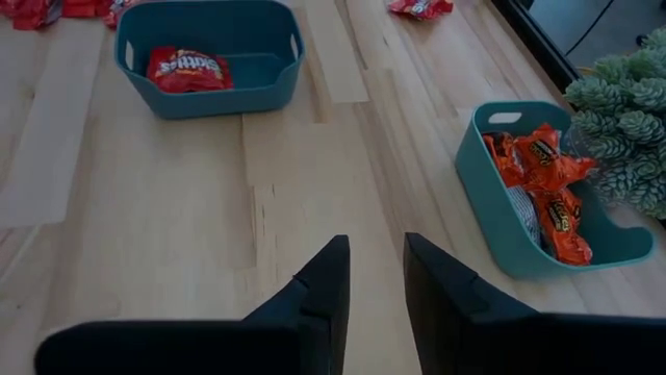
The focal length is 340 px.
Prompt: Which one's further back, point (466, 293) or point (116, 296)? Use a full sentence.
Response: Comparing point (466, 293) with point (116, 296), the object at greater depth is point (116, 296).

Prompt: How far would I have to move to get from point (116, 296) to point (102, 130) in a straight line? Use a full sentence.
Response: Between point (116, 296) and point (102, 130), the distance is 154 mm.

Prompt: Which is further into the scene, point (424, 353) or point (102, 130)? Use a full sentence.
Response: Ranking point (424, 353) and point (102, 130) by depth, the farther comes out as point (102, 130).

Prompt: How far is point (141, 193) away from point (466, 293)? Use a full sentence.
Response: The actual distance between point (141, 193) and point (466, 293) is close to 277 mm.

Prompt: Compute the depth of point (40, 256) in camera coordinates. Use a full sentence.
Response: Point (40, 256) has a depth from the camera of 237 mm.

